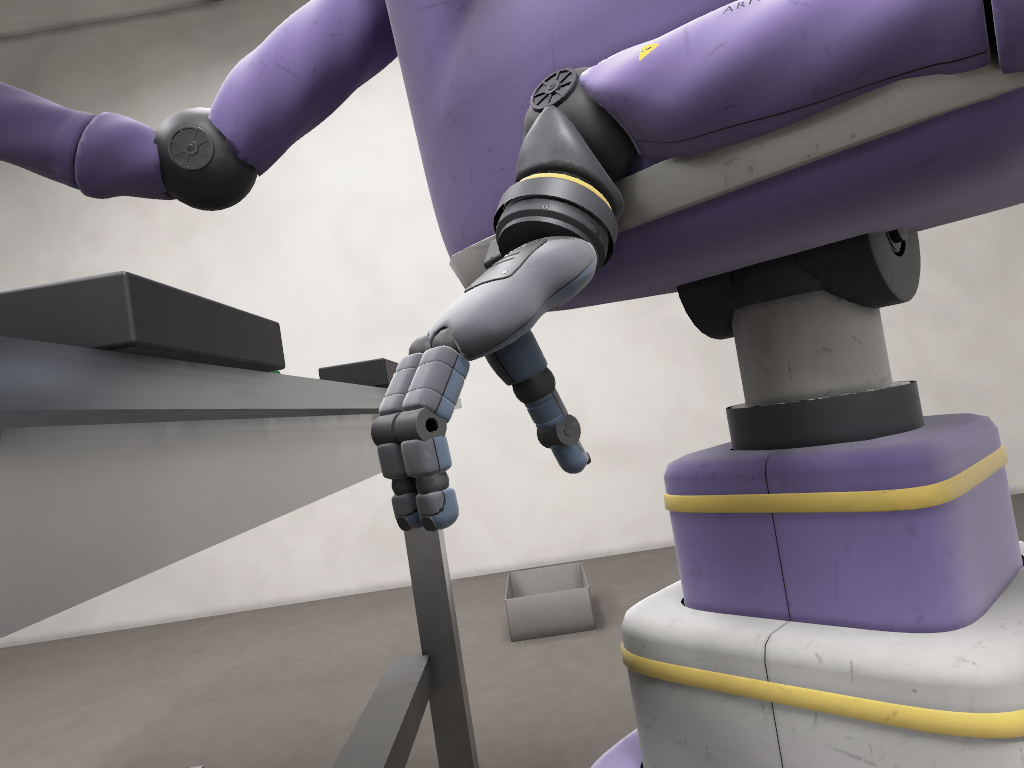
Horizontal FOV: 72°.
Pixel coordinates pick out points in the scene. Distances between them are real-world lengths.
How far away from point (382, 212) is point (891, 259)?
3.176m

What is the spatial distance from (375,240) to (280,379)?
3.156 meters

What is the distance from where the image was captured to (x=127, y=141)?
62.4 cm

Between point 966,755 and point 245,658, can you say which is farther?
point 245,658

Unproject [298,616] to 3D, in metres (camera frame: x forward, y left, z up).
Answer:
(3.102, 0.934, -1.017)

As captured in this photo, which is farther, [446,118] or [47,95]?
[47,95]

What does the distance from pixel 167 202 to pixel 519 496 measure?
222.3cm

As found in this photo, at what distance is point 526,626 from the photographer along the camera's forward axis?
90.80 inches

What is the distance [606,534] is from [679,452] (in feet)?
1.698

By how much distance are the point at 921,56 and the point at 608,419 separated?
3.098 m

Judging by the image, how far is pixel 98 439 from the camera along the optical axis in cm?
34.6

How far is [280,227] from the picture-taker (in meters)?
3.430

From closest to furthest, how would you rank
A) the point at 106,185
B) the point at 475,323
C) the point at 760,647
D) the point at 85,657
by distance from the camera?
the point at 475,323 < the point at 760,647 < the point at 106,185 < the point at 85,657

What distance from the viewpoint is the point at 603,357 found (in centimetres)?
336.8

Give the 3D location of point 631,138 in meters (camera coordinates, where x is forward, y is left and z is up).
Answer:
(0.382, -0.064, 0.132)

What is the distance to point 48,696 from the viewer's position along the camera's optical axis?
8.225ft

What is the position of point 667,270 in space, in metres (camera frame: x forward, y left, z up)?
(0.438, -0.096, 0.070)

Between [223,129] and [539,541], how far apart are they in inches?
114.61

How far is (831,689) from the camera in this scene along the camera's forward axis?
391 millimetres

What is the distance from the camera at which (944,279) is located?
3.339 metres

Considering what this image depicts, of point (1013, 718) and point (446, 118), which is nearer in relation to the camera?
point (1013, 718)

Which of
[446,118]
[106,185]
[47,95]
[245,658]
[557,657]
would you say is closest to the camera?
[446,118]

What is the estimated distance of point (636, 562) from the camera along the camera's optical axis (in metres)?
3.123
